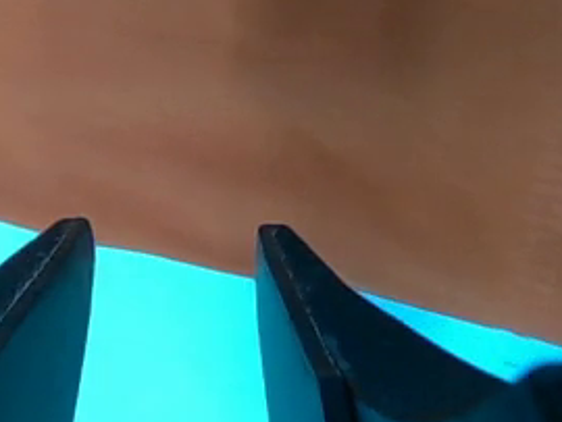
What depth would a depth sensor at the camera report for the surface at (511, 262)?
21.6 centimeters

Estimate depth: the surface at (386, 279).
23.2 centimeters

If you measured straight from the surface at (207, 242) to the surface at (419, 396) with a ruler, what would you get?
17.2 centimeters

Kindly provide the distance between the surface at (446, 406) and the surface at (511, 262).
15.3 centimeters

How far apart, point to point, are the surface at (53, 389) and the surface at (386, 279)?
13.3 centimeters

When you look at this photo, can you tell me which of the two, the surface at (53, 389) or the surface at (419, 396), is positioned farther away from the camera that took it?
the surface at (53, 389)

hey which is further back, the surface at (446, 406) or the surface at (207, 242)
the surface at (207, 242)

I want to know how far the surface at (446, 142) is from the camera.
20.0 centimeters

